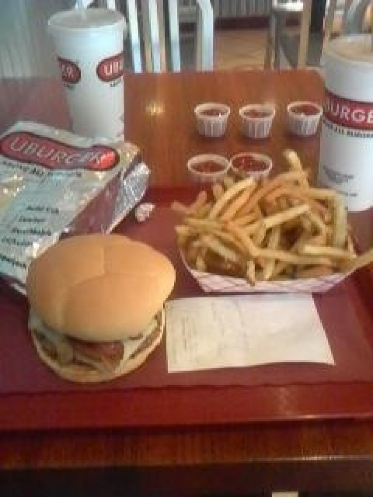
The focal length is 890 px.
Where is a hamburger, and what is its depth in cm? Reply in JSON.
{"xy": [98, 304], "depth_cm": 70.8}
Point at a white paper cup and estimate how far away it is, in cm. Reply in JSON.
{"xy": [92, 68], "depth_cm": 95.7}
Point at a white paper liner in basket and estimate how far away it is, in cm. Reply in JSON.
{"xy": [262, 286], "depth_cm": 76.2}
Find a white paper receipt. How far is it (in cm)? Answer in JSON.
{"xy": [244, 331], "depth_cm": 74.6}
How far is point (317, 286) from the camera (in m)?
0.768
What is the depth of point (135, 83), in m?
1.258
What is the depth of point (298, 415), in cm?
67.9
